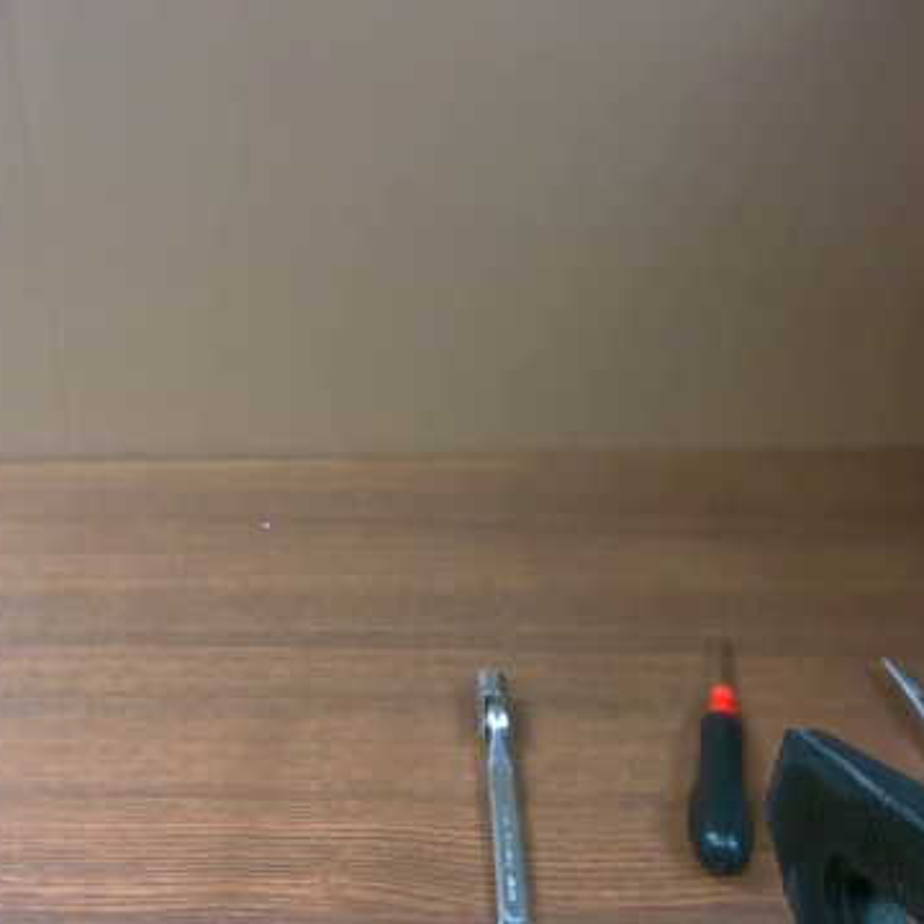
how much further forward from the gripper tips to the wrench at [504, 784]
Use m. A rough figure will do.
Something like 0.18 m.
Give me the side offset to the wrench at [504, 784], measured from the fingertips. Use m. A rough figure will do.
Best guess: 0.05 m to the right.
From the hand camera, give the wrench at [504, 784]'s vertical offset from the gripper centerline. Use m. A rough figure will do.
I'd say 0.18 m down.
